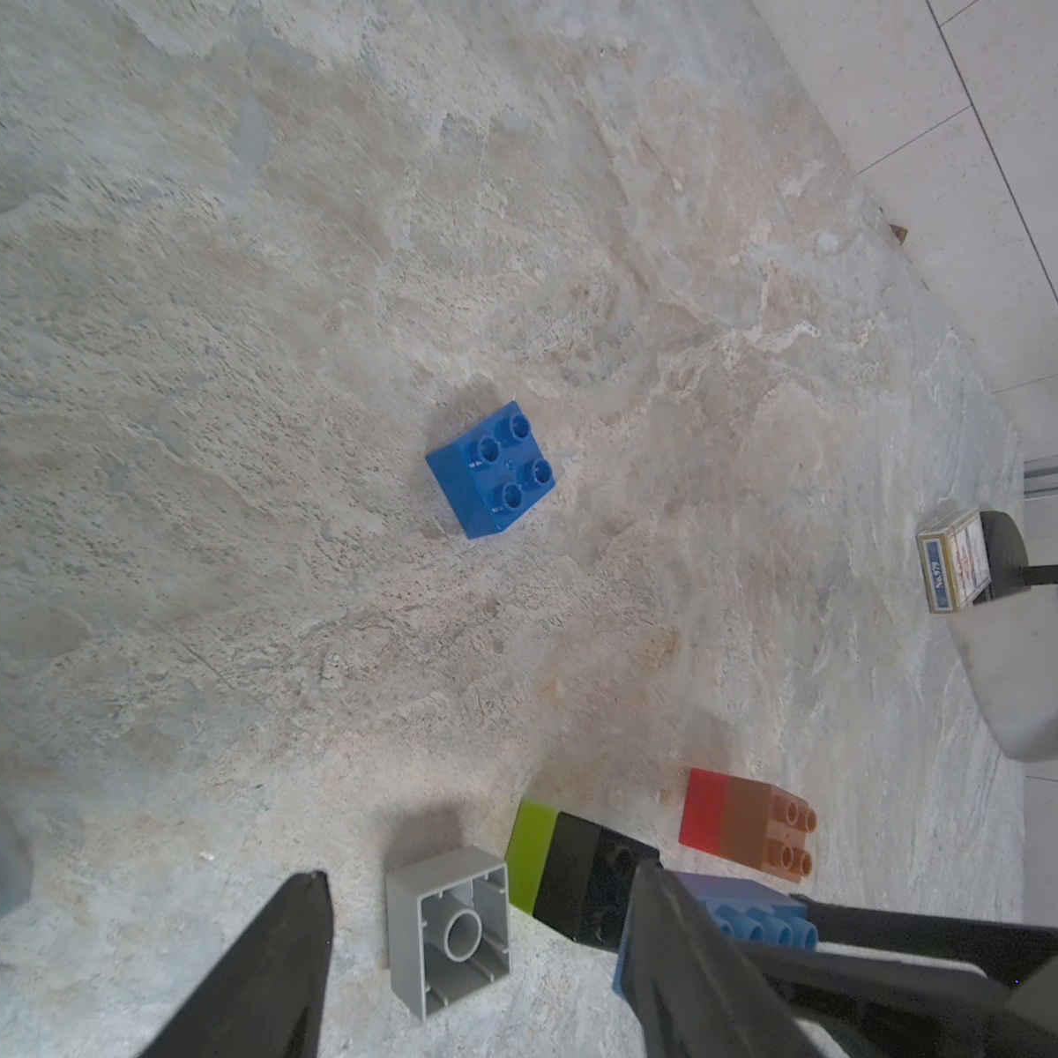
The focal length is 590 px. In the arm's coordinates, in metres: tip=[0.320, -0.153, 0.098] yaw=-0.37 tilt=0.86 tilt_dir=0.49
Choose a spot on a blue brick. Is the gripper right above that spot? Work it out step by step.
Blue brick: at (493, 469)
Where the gripper would land: (298, 793)
Gap right in the image ~ 0.052 m
Gap up in the image ~ 0.089 m
Image right, in the arm's axes = (cos(yaw), sin(yaw)) = (cos(-0.37), sin(-0.37)) = (0.932, -0.362)
Image up, in the arm's axes = (-sin(yaw), cos(yaw)) = (0.362, 0.932)
Move = gap right * image right + gap up * image up = 0.052 * (0.932, -0.362) + 0.089 * (0.362, 0.932) = (0.081, 0.064) m
Target = tip + move = (0.320, -0.153) + (0.081, 0.064) = (0.401, -0.089) m
Length of the move = sqrt(0.081**2 + 0.064**2) = 0.103 m
Lined up (within 0.02 m)? 0.103 >= 0.02, so no
